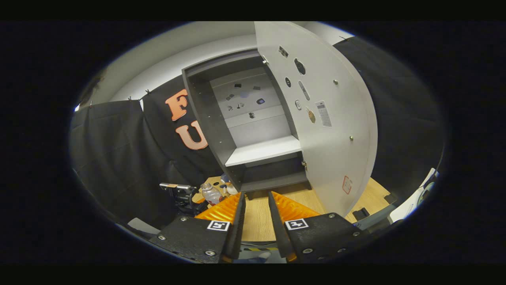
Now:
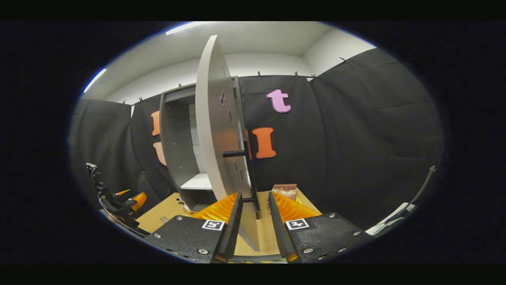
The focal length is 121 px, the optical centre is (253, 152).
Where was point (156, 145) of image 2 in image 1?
[179, 129]
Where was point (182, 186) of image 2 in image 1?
[226, 163]
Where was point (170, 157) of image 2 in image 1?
[208, 132]
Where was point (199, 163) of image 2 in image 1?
[237, 136]
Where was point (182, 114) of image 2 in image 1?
[208, 88]
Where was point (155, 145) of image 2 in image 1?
[178, 130]
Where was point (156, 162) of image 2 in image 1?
[183, 148]
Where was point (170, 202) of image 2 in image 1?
[206, 188]
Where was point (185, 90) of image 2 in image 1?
[210, 62]
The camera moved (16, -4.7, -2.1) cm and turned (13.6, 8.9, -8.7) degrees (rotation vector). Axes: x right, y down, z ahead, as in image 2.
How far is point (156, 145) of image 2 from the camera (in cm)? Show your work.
Match in image 1: (179, 129)
Lens distortion: too large to triangulate
Estimated depth ≈ 88.4 cm
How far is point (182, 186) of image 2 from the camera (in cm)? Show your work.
Match in image 1: (226, 163)
Lens distortion: too large to triangulate
Estimated depth ≈ 55.4 cm
